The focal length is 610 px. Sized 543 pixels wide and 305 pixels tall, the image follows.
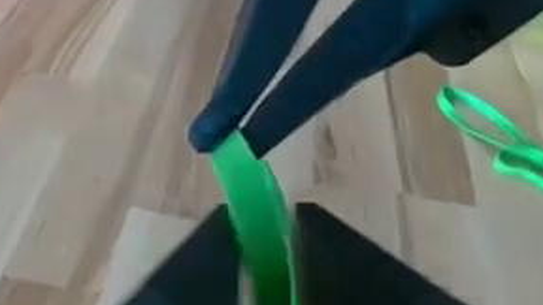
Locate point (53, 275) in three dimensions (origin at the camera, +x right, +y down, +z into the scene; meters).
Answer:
(-0.094, 0.053, 0.258)

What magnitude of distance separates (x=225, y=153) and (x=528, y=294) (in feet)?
0.798

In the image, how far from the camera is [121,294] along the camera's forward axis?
257 millimetres

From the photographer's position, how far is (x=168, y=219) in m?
0.291

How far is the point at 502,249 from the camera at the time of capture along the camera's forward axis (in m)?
0.313

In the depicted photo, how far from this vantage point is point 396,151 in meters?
0.353

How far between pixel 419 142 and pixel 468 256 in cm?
8.0

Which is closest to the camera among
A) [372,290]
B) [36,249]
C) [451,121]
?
[372,290]

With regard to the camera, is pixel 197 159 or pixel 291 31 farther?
pixel 197 159

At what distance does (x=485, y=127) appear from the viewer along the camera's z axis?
0.381 m

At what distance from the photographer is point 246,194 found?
96mm

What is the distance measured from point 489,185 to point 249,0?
0.886 feet

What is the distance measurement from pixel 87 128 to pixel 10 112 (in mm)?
45

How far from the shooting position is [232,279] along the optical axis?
0.076 m

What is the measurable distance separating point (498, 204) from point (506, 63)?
14.3 centimetres

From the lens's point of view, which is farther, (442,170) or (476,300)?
(442,170)

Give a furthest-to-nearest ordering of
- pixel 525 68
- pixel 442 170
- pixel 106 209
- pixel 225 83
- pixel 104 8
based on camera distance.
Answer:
pixel 525 68, pixel 104 8, pixel 442 170, pixel 106 209, pixel 225 83

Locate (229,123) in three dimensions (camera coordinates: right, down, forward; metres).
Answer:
(-0.007, -0.005, 0.098)

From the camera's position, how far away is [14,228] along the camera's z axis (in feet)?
0.887

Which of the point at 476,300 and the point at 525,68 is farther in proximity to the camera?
the point at 525,68

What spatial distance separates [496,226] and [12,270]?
236mm

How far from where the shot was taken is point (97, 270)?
26.4 cm

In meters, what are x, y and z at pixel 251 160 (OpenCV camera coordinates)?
(-0.003, 0.001, 0.098)
